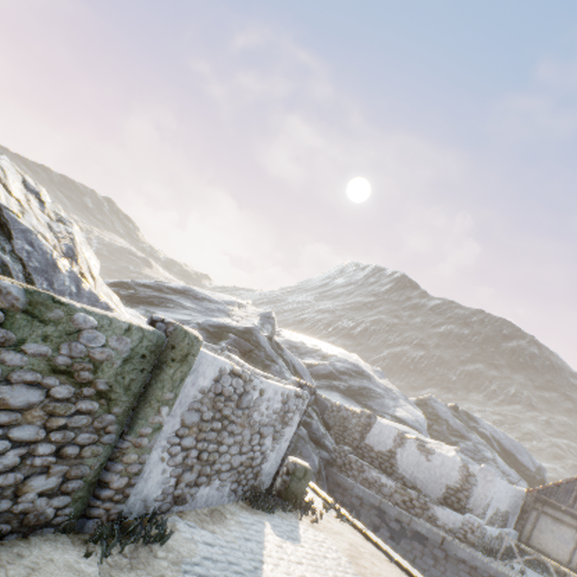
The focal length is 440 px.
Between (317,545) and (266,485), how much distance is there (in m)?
2.18

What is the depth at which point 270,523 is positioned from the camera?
952 cm

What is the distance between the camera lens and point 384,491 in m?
19.0

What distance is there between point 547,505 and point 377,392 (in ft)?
49.0

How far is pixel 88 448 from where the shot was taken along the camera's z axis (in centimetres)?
569

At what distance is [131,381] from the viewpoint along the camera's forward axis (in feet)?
19.7

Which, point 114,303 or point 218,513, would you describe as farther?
point 114,303

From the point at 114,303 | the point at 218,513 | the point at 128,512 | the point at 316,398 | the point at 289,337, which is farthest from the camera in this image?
the point at 289,337

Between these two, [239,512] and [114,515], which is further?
[239,512]

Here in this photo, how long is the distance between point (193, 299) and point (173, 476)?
72.7 ft

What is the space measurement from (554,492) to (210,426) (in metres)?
20.0

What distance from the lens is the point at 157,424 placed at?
652cm

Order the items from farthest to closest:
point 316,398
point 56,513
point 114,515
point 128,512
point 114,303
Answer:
point 316,398 > point 114,303 > point 128,512 > point 114,515 > point 56,513

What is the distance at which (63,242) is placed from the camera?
13548 millimetres

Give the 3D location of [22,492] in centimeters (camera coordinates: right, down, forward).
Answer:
(-318, 246, 504)

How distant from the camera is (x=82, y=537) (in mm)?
5784

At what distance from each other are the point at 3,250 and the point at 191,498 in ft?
17.7

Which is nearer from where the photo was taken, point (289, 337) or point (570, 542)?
point (570, 542)

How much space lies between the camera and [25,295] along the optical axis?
4510 mm

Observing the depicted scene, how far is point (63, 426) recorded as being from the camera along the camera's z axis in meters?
5.28

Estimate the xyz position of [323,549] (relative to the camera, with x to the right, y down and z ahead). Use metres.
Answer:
(0.78, 5.91, 9.35)

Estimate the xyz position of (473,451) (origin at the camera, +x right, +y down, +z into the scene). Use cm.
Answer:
(1570, 1399, 3642)

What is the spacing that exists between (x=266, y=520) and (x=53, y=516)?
17.6 ft
